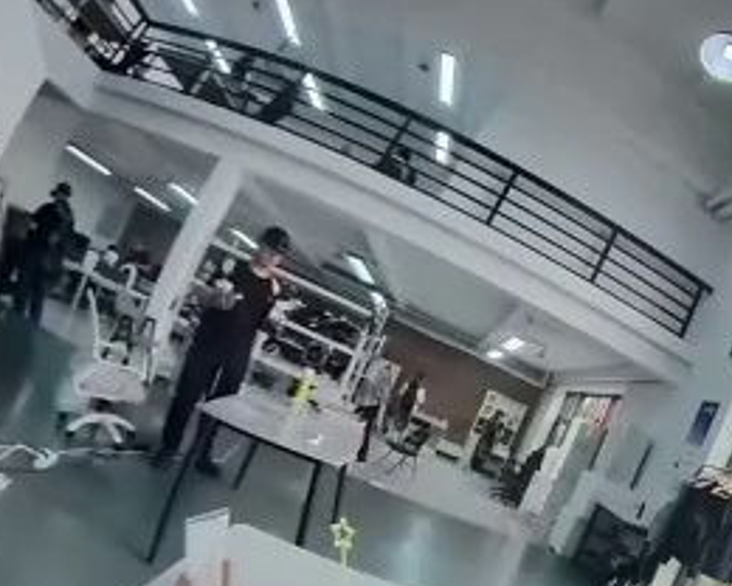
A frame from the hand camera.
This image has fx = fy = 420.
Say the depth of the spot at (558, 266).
Depth: 401.1 cm.
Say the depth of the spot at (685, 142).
Depth: 430.7 cm.
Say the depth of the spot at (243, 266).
Depth: 298.7 cm.
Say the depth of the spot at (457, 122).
Depth: 745.3 cm.
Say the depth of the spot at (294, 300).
Depth: 472.9 cm.
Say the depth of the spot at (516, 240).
Depth: 433.8 cm.
